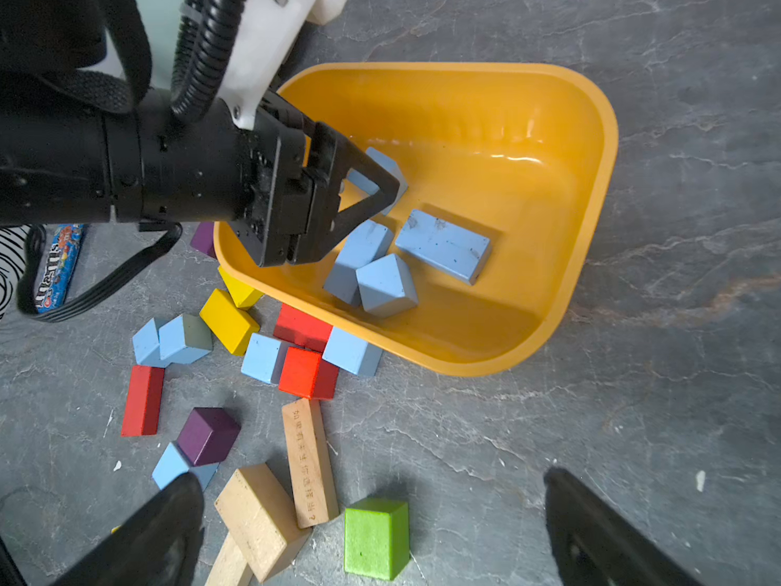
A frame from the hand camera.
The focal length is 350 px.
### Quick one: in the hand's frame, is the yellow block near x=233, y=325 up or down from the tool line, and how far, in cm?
down 7.7

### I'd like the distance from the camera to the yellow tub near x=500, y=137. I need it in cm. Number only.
24.2

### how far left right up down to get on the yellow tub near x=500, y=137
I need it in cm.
right 8.6, up 6.5

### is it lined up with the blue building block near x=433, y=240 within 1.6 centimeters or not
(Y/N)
N

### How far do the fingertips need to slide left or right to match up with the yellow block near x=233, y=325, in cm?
left 12.1

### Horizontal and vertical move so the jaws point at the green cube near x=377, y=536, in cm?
right 0.2, down 11.5

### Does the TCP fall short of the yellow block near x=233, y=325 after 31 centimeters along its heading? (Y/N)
N

